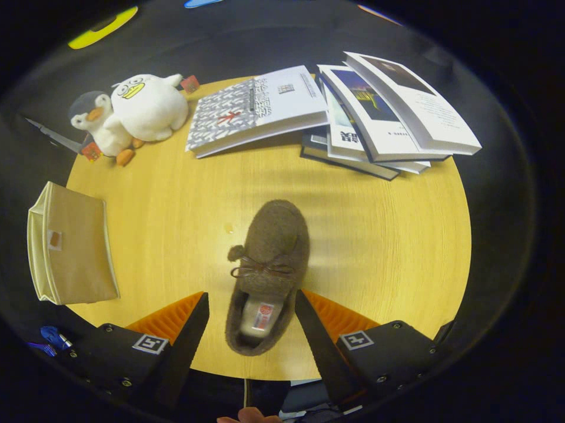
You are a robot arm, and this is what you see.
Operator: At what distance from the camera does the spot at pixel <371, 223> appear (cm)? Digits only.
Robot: 27.3
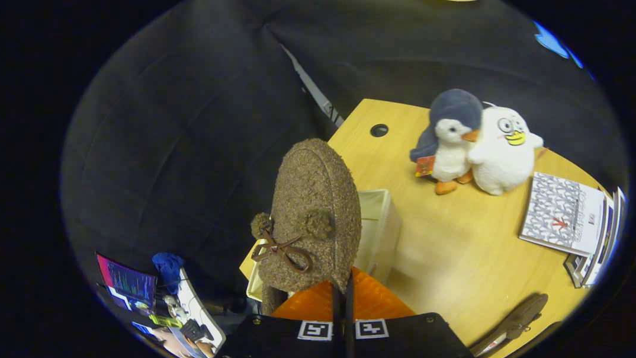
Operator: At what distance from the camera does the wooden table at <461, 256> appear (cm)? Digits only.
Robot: 27.6
